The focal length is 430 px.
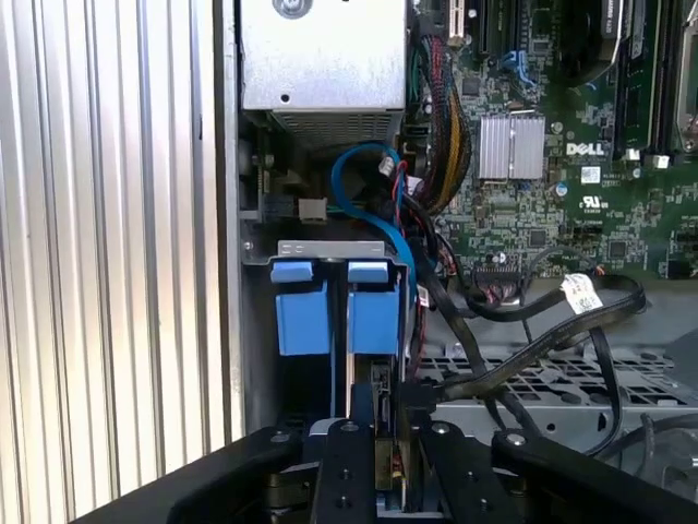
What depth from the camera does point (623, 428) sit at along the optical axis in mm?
234

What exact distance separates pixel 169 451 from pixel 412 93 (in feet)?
1.115

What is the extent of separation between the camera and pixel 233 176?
163 mm

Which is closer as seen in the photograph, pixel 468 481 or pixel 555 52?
pixel 468 481

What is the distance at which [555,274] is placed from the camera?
1.023ft

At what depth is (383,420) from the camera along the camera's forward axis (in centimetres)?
18.7

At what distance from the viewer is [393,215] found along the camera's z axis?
23.0 centimetres

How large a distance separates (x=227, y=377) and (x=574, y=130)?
27.9 centimetres

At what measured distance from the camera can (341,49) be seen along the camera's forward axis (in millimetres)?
161

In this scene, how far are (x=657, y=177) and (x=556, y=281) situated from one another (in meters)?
0.099

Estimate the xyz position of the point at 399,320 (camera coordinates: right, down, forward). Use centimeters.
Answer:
(2.1, 2.3, 18.4)

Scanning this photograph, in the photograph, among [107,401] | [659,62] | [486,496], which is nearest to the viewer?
[486,496]

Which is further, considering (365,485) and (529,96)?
(529,96)

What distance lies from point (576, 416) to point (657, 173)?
18.5 cm

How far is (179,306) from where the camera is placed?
0.346 m

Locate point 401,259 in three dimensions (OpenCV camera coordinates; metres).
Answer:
(0.027, -0.004, 0.221)

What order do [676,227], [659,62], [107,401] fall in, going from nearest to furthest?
1. [659,62]
2. [676,227]
3. [107,401]

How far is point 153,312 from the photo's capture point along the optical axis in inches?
13.67

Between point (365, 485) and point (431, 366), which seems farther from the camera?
point (431, 366)

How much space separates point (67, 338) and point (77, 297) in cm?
3.7

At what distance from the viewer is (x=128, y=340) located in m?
0.350

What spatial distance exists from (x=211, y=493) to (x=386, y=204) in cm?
18.0

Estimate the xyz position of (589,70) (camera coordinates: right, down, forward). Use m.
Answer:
(0.138, -0.113, 0.246)
